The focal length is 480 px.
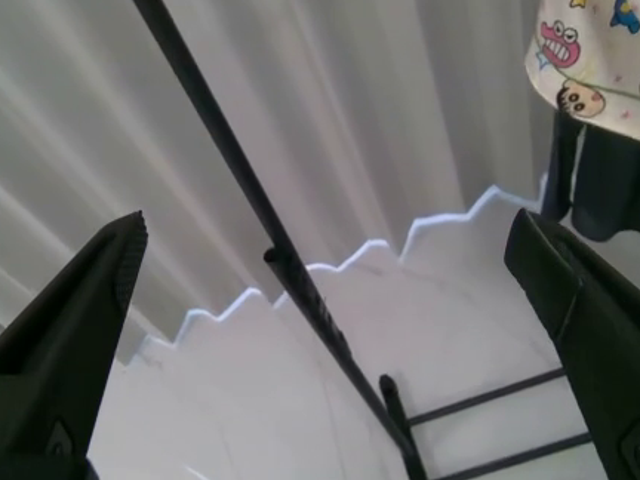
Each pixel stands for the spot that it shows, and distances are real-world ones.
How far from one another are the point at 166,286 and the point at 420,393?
80.5 cm

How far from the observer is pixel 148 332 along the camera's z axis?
1556 mm

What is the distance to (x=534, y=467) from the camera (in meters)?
1.003

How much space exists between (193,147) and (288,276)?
69.1cm

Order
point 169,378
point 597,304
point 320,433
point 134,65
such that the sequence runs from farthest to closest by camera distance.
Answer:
point 169,378
point 320,433
point 134,65
point 597,304

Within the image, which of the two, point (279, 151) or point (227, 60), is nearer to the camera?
point (227, 60)

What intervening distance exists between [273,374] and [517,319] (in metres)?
0.665

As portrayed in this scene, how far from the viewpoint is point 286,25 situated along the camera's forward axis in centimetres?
103.5

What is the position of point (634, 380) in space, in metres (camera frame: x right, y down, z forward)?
(0.086, 0.038, 0.136)

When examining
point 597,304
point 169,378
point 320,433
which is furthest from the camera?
point 169,378

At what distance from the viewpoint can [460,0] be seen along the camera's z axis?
3.479ft

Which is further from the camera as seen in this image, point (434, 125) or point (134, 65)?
point (434, 125)

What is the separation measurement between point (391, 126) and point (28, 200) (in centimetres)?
93.4

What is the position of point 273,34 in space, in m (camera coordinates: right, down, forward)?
(-0.102, -0.448, 1.043)

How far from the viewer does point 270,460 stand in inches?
47.25

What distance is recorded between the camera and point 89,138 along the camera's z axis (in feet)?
3.605

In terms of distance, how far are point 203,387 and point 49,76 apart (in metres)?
0.926

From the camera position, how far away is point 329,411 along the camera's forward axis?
1235mm

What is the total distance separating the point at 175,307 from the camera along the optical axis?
1.532 m

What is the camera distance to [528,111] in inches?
49.24

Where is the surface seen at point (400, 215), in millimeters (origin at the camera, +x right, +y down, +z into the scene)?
(239, -73, 1462)

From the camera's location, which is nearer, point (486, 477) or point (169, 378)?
point (486, 477)

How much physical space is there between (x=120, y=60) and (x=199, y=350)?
2.934ft
